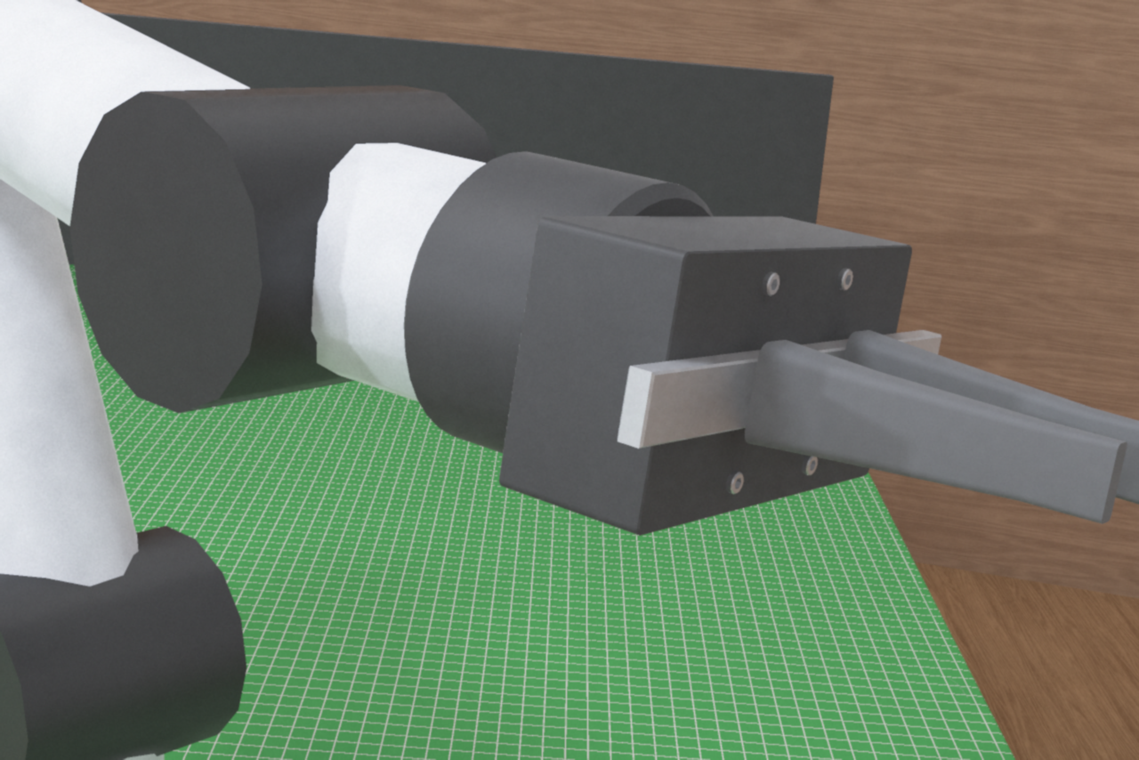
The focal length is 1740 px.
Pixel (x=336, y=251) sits 0.42 m from the camera.
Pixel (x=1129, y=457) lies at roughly 0.35 m from the camera.
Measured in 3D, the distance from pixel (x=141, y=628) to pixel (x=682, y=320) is 0.32 m.
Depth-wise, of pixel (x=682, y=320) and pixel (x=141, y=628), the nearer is pixel (x=682, y=320).
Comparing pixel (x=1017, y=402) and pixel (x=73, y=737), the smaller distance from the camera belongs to pixel (x=1017, y=402).
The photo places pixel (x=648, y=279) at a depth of 0.34 m.
